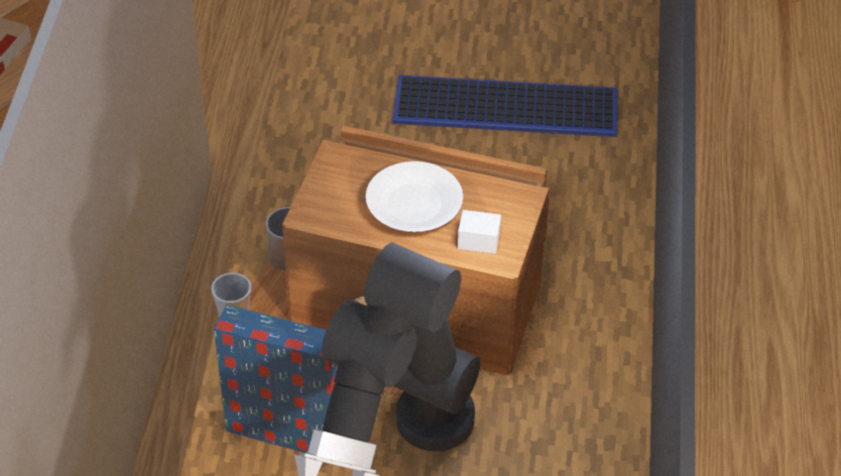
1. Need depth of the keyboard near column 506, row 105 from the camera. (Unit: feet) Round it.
11 feet
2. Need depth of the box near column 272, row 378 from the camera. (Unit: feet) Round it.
9 feet
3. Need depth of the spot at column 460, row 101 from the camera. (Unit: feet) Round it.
11 feet
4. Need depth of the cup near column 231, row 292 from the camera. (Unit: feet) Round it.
10 feet
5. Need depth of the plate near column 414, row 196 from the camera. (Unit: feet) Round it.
10 feet
